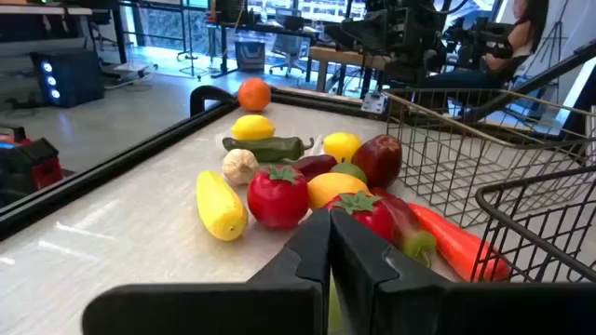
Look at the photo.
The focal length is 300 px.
The red tomato at [277, 190] is roughly 6.2 cm across.
Of the lemon at [253, 127] and the green lime at [345, 167], the camera is closer to the green lime.
The depth of the red tomato at [277, 190] is 29.9 cm.
Looking through the camera, the green pepper is about 45.1 cm away.
